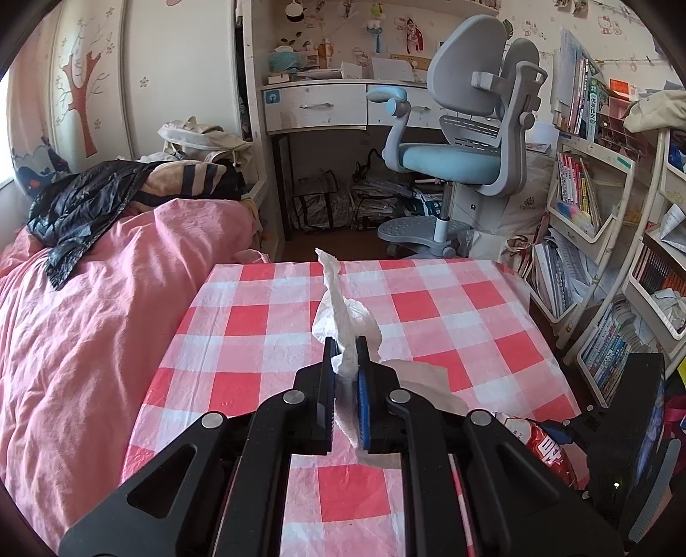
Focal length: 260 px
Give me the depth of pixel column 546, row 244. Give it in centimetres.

Somewhere near 71.1 centimetres.

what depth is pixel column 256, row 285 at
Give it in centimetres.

38.7 centimetres, roughly.

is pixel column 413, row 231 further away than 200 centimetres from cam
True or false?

false

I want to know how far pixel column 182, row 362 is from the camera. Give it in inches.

The camera is 10.6 inches from pixel column 182, row 362.

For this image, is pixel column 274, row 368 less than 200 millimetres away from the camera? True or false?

false

